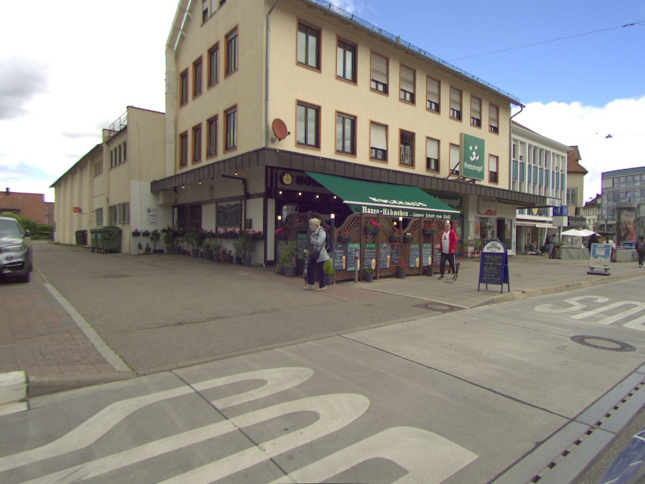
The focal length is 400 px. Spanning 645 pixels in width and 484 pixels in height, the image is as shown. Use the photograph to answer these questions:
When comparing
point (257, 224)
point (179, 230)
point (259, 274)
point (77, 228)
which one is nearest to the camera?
point (259, 274)

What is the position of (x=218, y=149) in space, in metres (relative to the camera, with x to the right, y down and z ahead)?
(-4.43, -3.80, 17.01)

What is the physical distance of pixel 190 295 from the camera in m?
8.47

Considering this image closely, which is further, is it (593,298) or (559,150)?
(559,150)

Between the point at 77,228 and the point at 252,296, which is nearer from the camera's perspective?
the point at 252,296

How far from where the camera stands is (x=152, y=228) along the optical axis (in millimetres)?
20737

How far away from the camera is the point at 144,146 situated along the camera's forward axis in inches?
803

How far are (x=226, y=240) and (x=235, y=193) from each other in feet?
6.61

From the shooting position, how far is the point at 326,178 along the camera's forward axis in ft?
41.6

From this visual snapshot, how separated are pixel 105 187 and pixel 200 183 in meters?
9.70

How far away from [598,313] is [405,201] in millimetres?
6643

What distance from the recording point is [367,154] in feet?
57.4

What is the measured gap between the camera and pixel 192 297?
27.0ft

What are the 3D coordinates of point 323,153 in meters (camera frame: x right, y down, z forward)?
(0.05, -3.38, 15.95)

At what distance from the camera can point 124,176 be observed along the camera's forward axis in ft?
70.6

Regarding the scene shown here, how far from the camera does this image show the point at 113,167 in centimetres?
2348

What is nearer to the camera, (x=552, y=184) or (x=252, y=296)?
(x=252, y=296)

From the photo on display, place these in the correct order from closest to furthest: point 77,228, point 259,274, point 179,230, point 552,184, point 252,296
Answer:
point 252,296
point 259,274
point 179,230
point 77,228
point 552,184

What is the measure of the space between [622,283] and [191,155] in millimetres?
18228

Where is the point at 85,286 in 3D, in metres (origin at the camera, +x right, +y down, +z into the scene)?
(-5.64, 1.01, 9.55)

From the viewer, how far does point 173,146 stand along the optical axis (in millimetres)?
20758

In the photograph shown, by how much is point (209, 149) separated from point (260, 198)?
17.8ft

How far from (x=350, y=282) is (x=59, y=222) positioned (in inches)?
1750
